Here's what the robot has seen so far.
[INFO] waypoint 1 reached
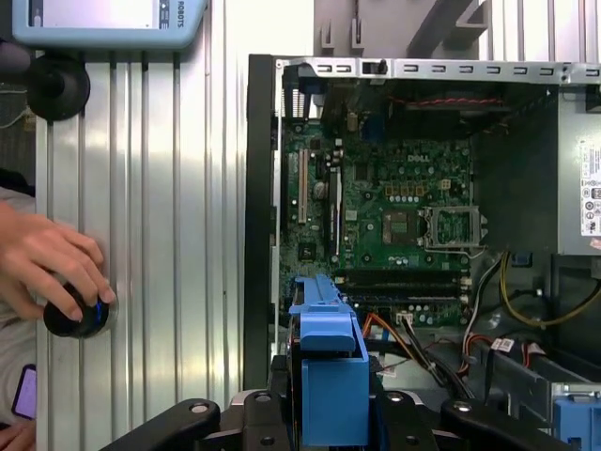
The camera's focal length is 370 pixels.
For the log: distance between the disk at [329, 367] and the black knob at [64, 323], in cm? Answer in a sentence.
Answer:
A straight line from the disk at [329, 367] to the black knob at [64, 323] would be 39.6 centimeters long.
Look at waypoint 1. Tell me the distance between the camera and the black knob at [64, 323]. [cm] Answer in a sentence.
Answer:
Looking through the camera, the black knob at [64, 323] is about 40.7 centimeters away.
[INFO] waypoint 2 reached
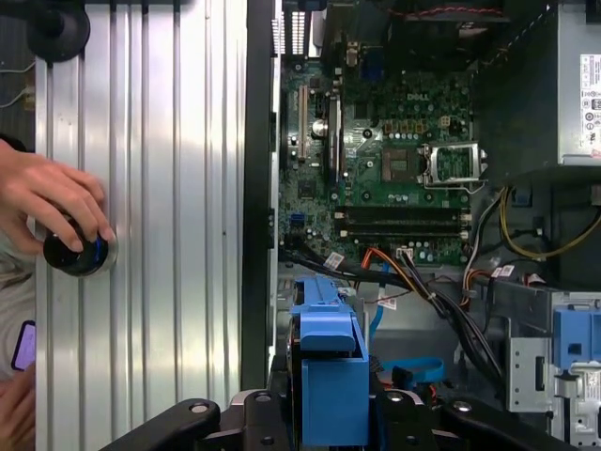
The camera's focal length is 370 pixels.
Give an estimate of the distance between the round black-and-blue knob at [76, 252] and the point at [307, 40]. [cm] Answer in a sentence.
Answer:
Measured point to point, the round black-and-blue knob at [76, 252] and the point at [307, 40] are 34.2 centimeters apart.
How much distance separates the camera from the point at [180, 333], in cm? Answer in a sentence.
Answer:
Relative to the camera, the point at [180, 333] sits at a depth of 45.9 centimeters.
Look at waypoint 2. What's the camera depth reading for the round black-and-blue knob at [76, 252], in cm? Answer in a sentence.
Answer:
The image puts the round black-and-blue knob at [76, 252] at a depth of 40.5 centimeters.
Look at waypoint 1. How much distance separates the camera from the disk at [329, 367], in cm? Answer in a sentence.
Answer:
The distance between the lens and the disk at [329, 367] is 12.1 centimeters.
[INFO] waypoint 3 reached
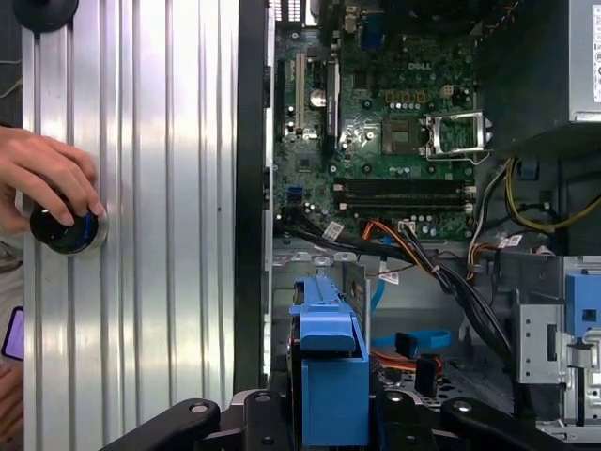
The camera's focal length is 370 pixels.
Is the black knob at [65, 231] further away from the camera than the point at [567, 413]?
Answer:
Yes
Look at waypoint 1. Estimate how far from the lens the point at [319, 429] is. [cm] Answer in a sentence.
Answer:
In camera coordinates, the point at [319, 429] has a depth of 11.9 centimeters.
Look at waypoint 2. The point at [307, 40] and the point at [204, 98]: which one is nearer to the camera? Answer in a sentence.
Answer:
The nearer to the camera, of the point at [307, 40] and the point at [204, 98], is the point at [307, 40].
